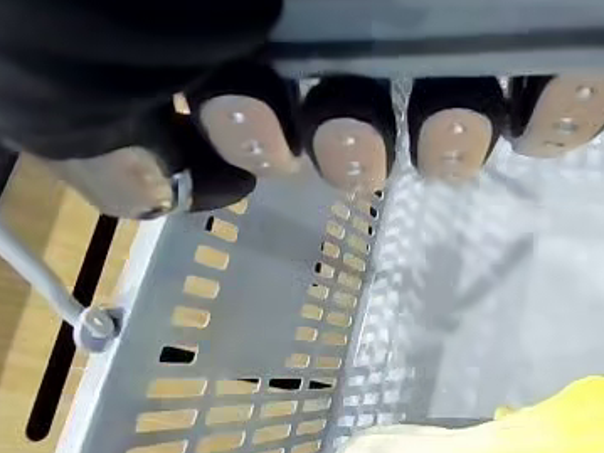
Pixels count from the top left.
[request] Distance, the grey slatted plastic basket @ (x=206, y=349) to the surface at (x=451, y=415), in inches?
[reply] 6.4 in
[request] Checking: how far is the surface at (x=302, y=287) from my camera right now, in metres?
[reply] 0.297 m
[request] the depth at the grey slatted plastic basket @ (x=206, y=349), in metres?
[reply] 0.240 m
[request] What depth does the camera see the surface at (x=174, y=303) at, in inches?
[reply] 8.7 in
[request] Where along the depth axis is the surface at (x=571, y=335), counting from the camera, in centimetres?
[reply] 28.7 cm
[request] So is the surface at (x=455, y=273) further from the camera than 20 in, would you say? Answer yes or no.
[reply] no
